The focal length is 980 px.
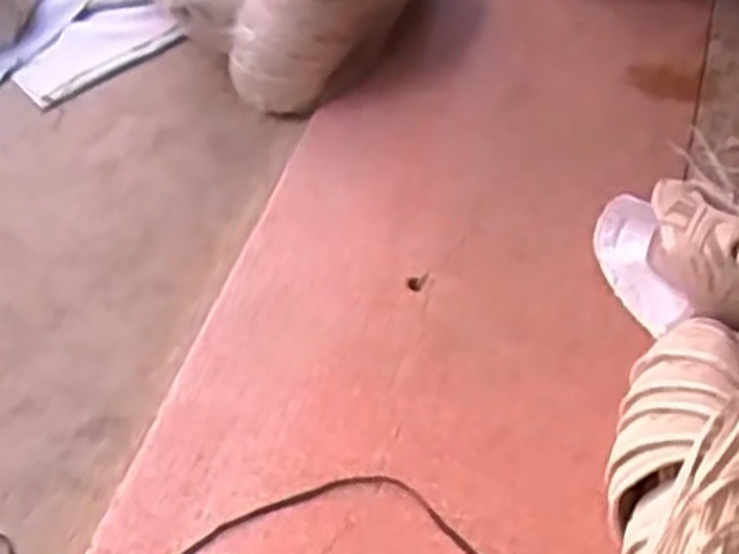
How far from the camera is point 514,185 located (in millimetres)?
1221

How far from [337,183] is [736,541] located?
26.16 inches

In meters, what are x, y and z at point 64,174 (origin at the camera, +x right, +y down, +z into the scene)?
(-0.415, -0.141, 1.329)

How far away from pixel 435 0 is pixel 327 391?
0.60 m

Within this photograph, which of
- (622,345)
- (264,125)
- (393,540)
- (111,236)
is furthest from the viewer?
(264,125)

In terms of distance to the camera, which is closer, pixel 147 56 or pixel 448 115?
pixel 448 115

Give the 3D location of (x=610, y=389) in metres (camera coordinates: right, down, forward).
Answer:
(0.262, 0.122, 1.069)

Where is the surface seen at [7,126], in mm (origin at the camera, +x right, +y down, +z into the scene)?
(-521, -217, 1403)

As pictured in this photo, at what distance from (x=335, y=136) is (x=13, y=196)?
0.43 metres

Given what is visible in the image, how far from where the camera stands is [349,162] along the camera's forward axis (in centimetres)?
126.5

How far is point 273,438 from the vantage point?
1.02m

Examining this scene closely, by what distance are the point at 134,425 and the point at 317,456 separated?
20.0 centimetres

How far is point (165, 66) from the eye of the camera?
4.754 ft

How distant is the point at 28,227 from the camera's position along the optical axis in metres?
1.25

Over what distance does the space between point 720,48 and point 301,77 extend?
25.02 inches

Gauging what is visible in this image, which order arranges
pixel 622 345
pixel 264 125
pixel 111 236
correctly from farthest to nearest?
pixel 264 125 > pixel 111 236 > pixel 622 345

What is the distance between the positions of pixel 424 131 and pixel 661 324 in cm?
39.6

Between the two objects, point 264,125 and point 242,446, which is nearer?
point 242,446

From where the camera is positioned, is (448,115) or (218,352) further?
(448,115)

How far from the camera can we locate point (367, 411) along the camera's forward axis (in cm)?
103.8

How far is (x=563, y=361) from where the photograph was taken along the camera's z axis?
109.2cm

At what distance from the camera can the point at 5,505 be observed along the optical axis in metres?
1.01

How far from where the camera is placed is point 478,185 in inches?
47.78
